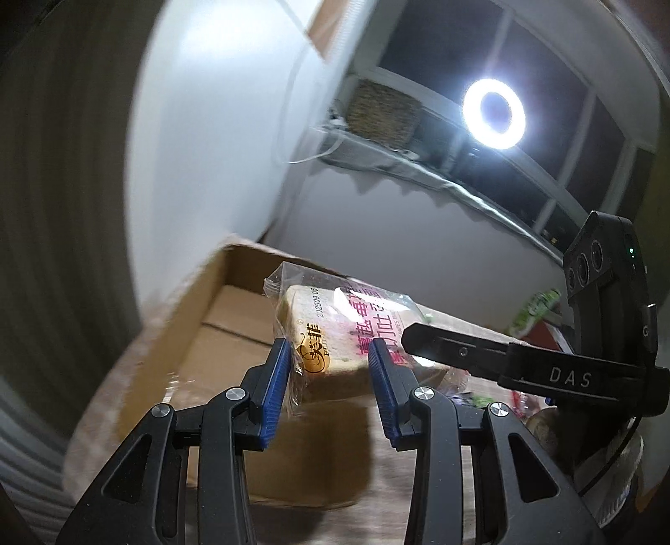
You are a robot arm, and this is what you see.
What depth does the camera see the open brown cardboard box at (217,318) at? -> 0.269 m
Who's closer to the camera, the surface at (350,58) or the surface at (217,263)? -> the surface at (217,263)
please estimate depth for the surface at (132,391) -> 0.121 m
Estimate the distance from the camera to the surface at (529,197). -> 1.321 m
